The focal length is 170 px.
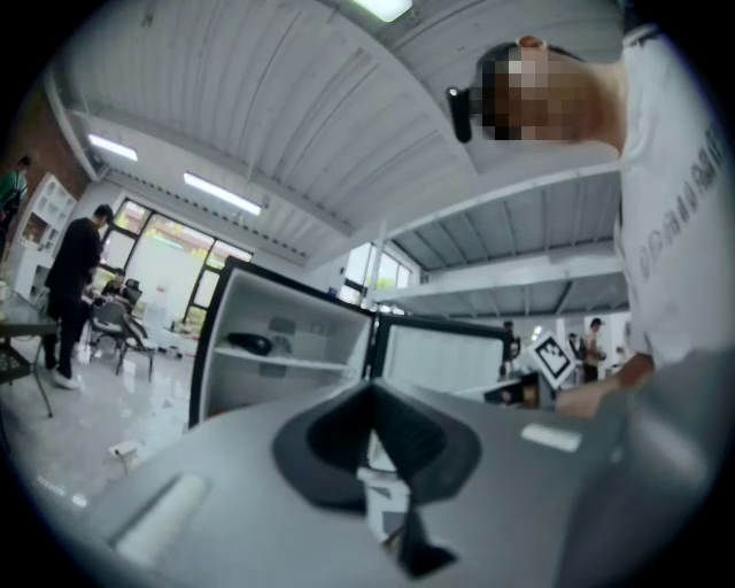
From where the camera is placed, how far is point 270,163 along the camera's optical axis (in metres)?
1.658

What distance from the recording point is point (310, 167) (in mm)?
1709

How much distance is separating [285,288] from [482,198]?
2.960 ft

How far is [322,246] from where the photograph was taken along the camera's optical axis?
3.491m

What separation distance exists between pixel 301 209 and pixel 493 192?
2.274 meters

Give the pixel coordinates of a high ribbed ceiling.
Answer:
(264,125)

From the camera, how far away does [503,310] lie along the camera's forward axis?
87.7 cm

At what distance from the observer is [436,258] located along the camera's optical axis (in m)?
1.269

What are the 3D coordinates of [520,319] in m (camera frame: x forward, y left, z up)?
(0.846, -0.914, -0.160)

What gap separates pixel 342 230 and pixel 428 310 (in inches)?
81.34

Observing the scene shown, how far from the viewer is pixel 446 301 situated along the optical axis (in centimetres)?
82.3

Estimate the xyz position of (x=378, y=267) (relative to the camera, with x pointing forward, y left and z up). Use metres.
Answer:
(1.096, -0.058, 0.169)

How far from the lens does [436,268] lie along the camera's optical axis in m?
1.422

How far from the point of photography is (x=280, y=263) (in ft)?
12.135

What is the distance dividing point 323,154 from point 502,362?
2216 millimetres

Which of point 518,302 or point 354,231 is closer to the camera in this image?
point 518,302

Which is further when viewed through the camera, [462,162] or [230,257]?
[462,162]

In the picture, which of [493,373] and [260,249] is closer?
[493,373]
